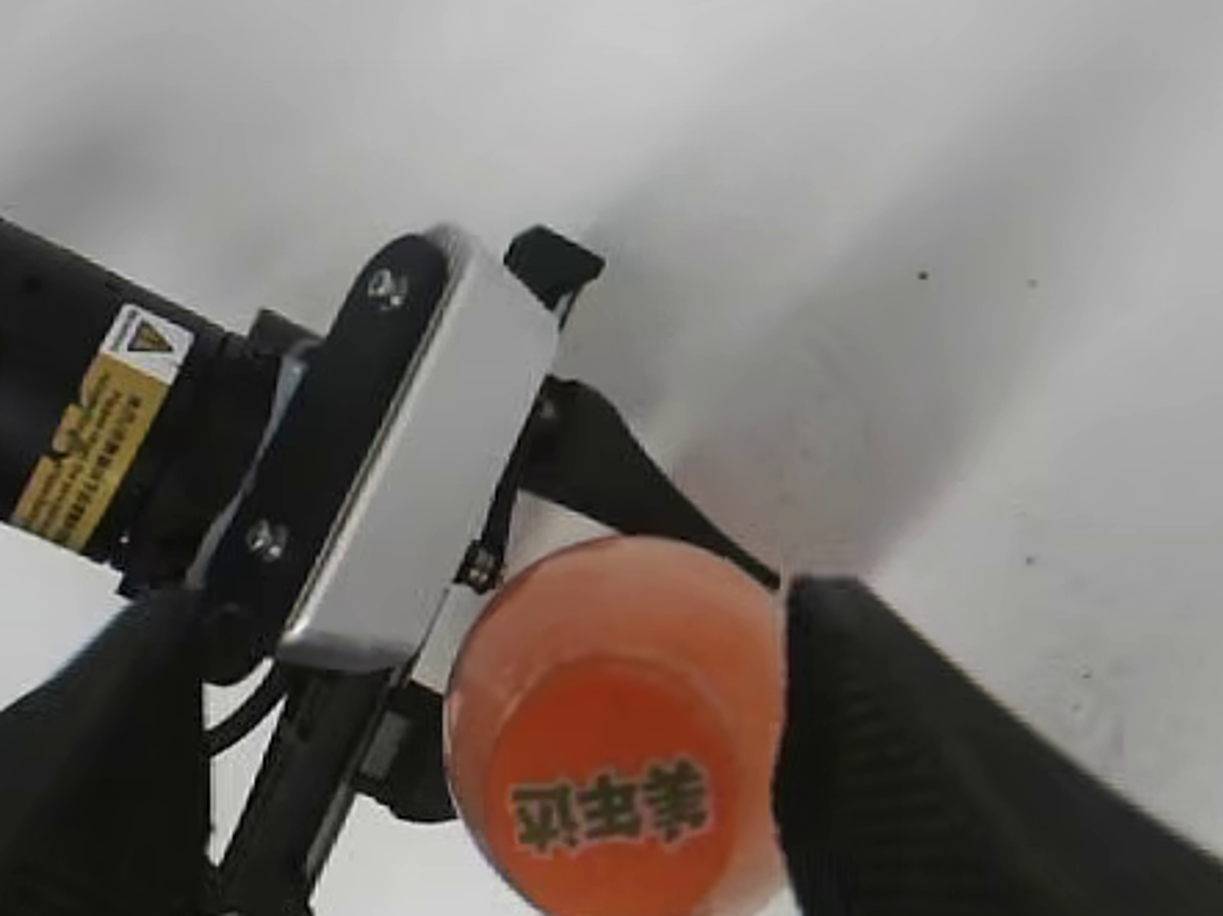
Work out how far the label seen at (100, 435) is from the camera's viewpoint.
25.7 centimetres.
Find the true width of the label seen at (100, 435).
1.5 centimetres.
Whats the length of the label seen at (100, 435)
4.8 centimetres.
